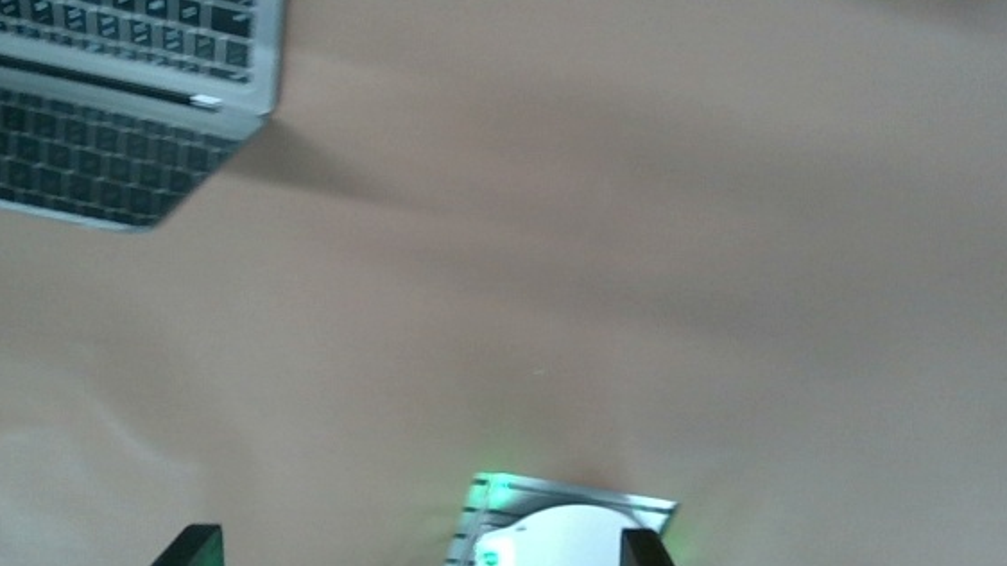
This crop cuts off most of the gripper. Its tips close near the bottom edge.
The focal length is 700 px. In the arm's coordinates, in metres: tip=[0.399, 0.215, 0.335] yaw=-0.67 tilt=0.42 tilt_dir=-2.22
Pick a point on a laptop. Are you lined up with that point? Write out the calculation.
Laptop: at (88, 4)
Going straight down, the gripper lands at: (446, 119)
Offset right in the image ≈ -0.211 m
Offset up in the image ≈ 0.076 m
Image right, in the arm's axes = (cos(yaw), sin(yaw)) = (cos(-0.67), sin(-0.67)) = (0.784, -0.621)
Image up, in the arm's axes = (-sin(yaw), cos(yaw)) = (0.621, 0.784)
Move = offset right · image right + offset up · image up = -0.211 · (0.784, -0.621) + 0.076 · (0.621, 0.784) = (-0.118, 0.191) m
Goal = tip + move = (0.399, 0.215) + (-0.118, 0.191) = (0.281, 0.406) m
Distance to move = √((-0.118)² + 0.191²) = 0.225 m
Lined up (within 0.02 m)? 0.225 ≥ 0.02, so no
